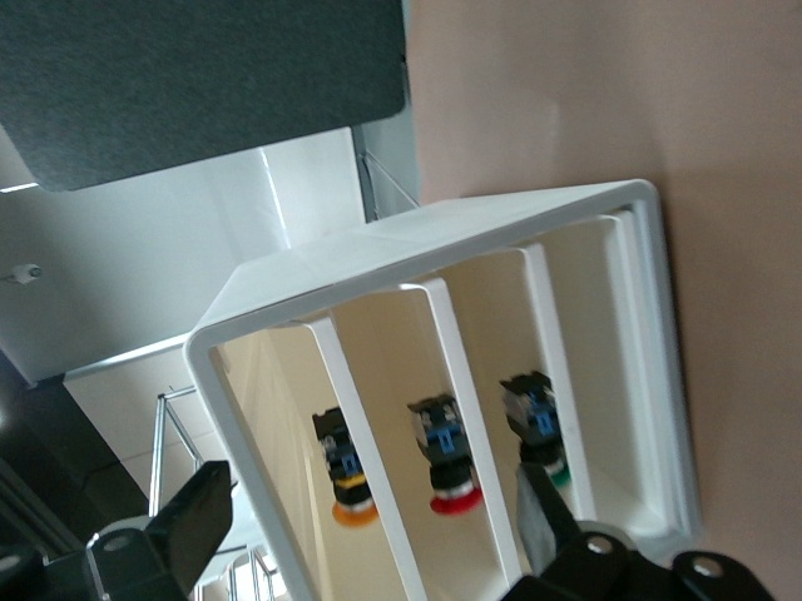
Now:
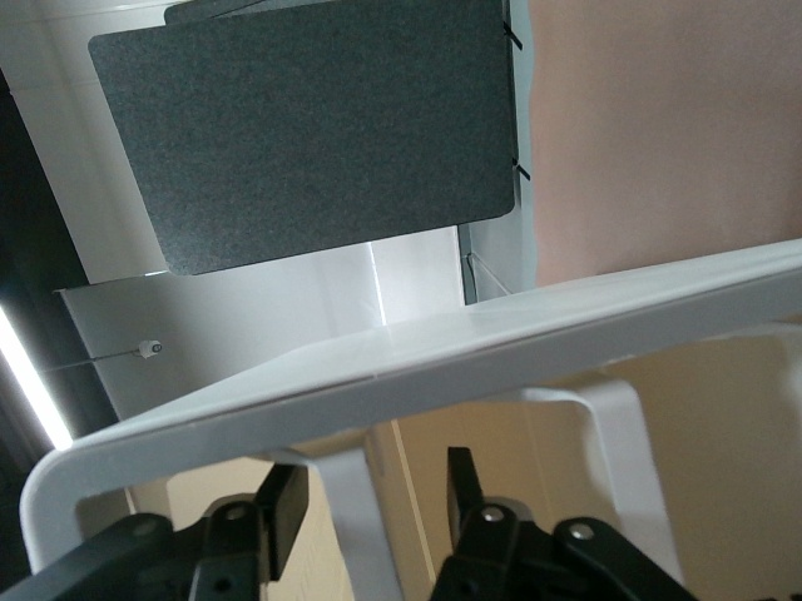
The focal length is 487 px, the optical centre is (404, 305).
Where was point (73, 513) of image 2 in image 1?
[208, 355]
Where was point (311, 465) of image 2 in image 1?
[307, 325]
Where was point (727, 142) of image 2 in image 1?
[529, 115]
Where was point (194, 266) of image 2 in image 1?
[69, 180]
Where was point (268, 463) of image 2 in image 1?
[278, 331]
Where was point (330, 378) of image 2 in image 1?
[313, 286]
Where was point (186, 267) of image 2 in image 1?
[59, 182]
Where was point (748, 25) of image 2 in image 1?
[535, 44]
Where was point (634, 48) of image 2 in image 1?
[477, 32]
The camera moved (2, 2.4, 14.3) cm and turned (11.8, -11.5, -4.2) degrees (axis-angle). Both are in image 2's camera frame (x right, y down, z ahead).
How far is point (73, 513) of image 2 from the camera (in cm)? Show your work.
In image 1: (208, 355)
Lens distortion: small
Without the rotation = (208, 355) rotated by (-11.8, 11.5, 4.2) degrees = (303, 443)
Parallax in x = 303 − 73 = 230 px
Pixels from centre = 303 − 404 = -101 px
Depth = (focal length × move right − pixels from centre × move ahead) ÷ parallax = (487 × 2 − (-101) × 14.3) ÷ 230 = (974 − (-1444.3)) ÷ 230 = 2418.3 ÷ 230 = 10.5 cm
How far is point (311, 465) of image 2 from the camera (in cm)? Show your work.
In image 1: (307, 325)
Lens distortion: small
Without the rotation = (307, 325) rotated by (-11.8, 11.5, 4.2) degrees = (400, 423)
Parallax in x = 400 − 311 = 89 px
Pixels from centre = 400 − 404 = -4 px
Depth = (focal length × move right − pixels from centre × move ahead) ÷ parallax = (487 × 2 − (-4) × 14.3) ÷ 89 = (974 − (-57.2)) ÷ 89 = 1031.2 ÷ 89 = 11.6 cm
